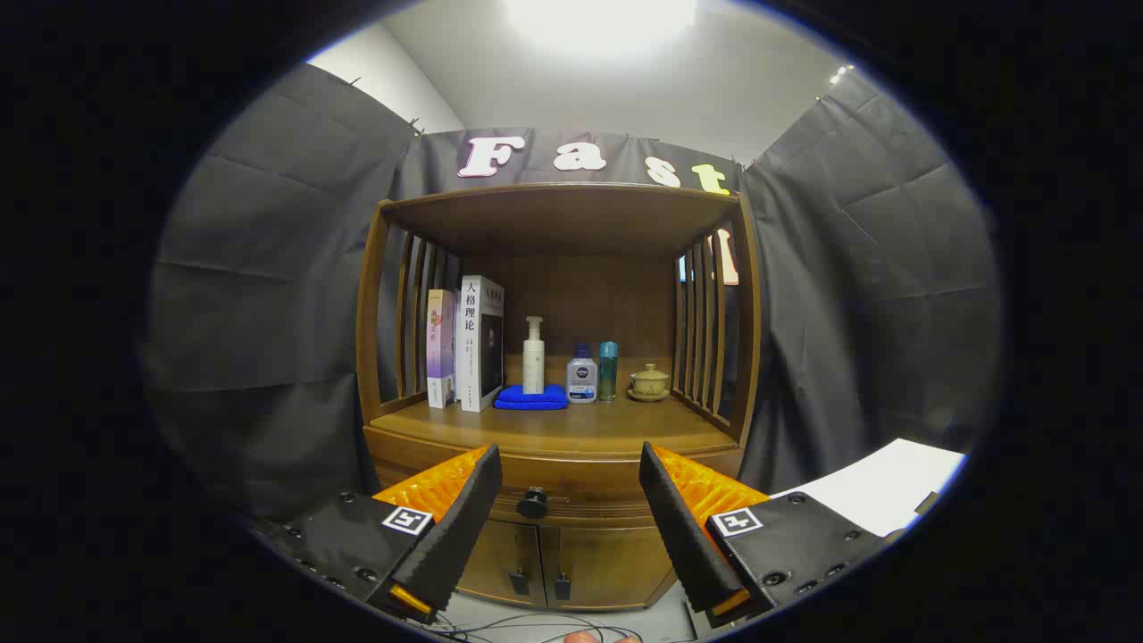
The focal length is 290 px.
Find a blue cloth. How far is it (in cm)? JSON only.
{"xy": [546, 400], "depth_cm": 51.0}
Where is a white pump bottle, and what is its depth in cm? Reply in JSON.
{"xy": [533, 345], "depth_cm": 56.5}
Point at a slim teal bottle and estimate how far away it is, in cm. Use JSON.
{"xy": [609, 349], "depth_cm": 56.2}
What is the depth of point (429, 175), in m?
1.02
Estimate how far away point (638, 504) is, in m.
0.31
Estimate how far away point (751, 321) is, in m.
0.32
